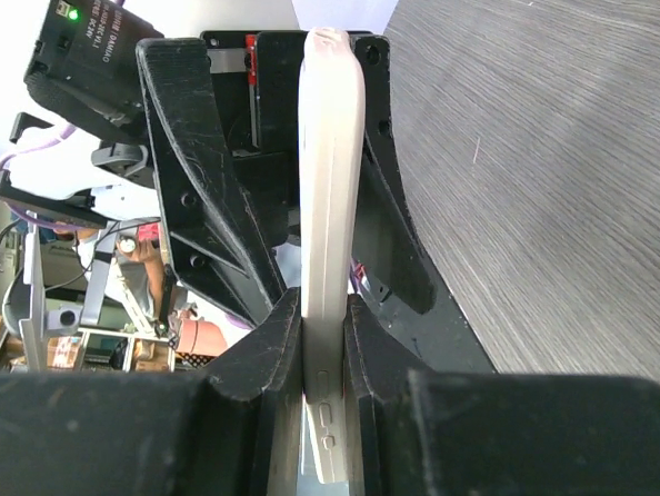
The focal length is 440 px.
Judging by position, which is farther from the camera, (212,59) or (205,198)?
(212,59)

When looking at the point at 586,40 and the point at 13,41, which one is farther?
the point at 13,41

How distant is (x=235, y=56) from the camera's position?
0.584ft

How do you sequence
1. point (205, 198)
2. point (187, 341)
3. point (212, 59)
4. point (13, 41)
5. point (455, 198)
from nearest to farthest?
1. point (205, 198)
2. point (212, 59)
3. point (455, 198)
4. point (13, 41)
5. point (187, 341)

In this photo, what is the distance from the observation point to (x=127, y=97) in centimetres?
22.0

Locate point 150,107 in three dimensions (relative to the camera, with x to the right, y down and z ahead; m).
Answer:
(-0.066, -0.051, 0.158)

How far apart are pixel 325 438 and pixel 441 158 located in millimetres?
346

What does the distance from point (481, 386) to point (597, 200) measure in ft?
0.932

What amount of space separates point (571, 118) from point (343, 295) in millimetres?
269

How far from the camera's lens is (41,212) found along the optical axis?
46.2cm

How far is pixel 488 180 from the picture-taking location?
36.0cm

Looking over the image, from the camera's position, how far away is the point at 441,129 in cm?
43.4

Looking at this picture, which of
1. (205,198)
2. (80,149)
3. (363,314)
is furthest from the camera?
(80,149)

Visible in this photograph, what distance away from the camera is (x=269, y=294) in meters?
0.150

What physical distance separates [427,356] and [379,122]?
0.813 feet

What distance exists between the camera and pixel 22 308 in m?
0.566

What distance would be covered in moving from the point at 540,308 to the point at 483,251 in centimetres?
7.1

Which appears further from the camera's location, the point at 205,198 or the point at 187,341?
the point at 187,341

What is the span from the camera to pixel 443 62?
454 mm

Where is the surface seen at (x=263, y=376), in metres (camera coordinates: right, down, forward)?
(-0.011, 0.022, 0.075)

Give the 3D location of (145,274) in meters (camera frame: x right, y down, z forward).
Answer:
(-0.609, 0.086, 1.430)

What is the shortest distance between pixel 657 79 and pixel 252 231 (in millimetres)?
254

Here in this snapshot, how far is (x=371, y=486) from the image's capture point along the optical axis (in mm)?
58
